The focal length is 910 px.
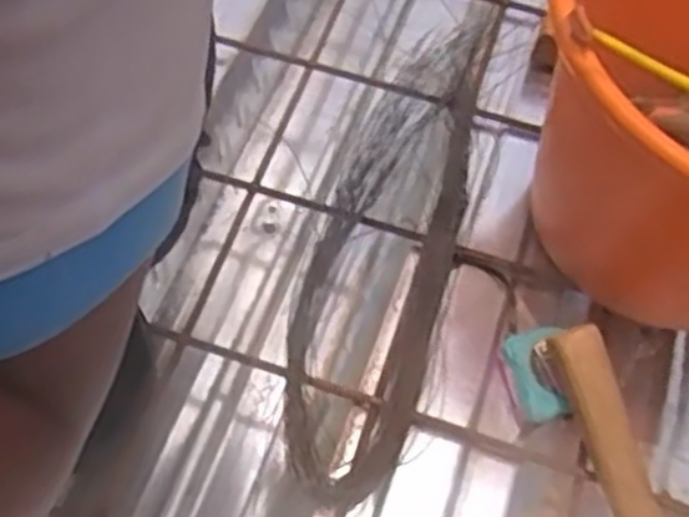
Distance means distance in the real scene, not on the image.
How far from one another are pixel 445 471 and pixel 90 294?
48.7 centimetres

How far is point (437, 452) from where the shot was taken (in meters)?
0.656

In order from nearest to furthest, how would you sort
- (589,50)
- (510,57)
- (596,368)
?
1. (589,50)
2. (596,368)
3. (510,57)

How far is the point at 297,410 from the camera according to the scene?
637mm

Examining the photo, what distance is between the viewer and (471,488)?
0.647 metres

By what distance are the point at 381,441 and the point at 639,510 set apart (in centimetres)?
17.7

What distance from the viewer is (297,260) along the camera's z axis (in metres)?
0.792

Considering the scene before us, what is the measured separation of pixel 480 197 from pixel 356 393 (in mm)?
226

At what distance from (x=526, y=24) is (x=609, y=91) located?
0.355 metres

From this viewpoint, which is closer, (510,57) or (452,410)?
(452,410)

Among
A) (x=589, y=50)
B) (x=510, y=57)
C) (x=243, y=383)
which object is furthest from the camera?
(x=510, y=57)

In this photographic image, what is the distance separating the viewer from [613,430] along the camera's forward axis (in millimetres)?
618

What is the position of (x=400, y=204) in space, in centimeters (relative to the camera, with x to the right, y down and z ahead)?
(4.9, -4.7, 80.8)

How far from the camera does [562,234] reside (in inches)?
27.70

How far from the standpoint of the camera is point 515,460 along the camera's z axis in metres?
0.654

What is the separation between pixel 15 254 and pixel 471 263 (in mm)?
585

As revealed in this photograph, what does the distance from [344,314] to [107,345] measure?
0.547 meters

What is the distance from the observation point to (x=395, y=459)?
63.7 centimetres

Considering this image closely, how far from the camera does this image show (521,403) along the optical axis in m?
0.672

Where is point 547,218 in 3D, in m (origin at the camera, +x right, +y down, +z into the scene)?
(0.159, -0.031, 0.725)

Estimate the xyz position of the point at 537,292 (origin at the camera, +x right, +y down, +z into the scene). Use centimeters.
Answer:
(15.4, 2.7, 73.4)

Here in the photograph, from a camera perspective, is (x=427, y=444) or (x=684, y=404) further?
(x=684, y=404)
